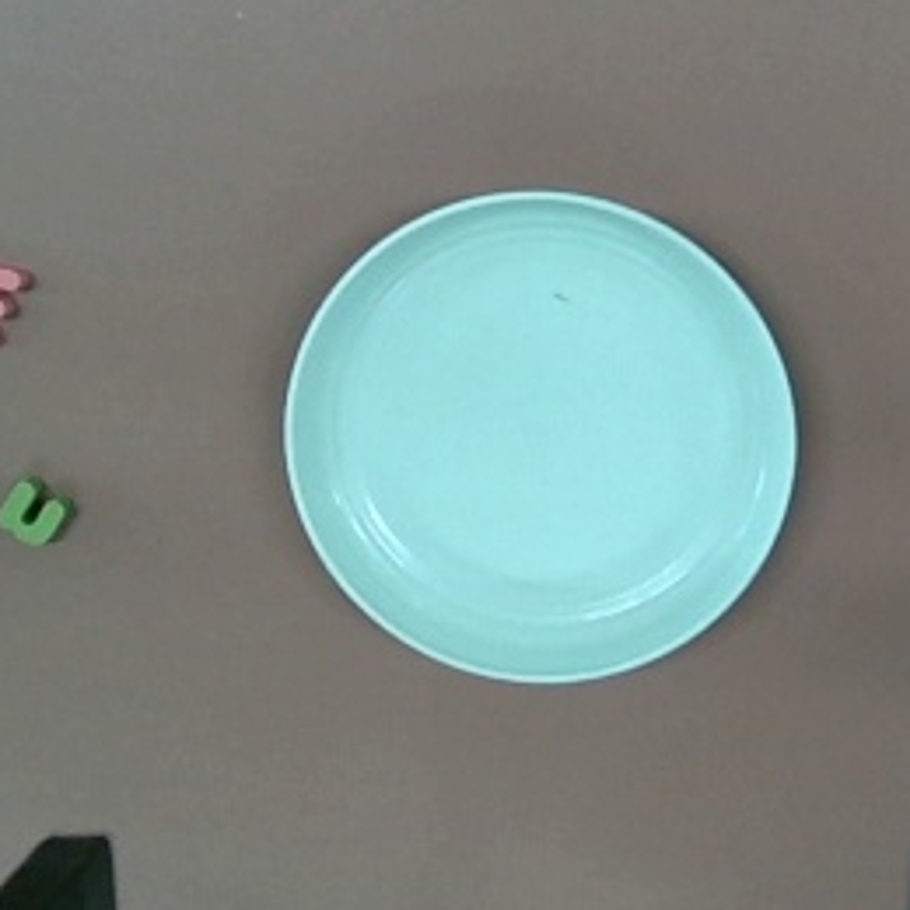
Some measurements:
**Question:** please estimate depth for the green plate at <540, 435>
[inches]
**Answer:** 21.5 inches

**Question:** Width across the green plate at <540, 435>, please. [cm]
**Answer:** 20.0 centimetres

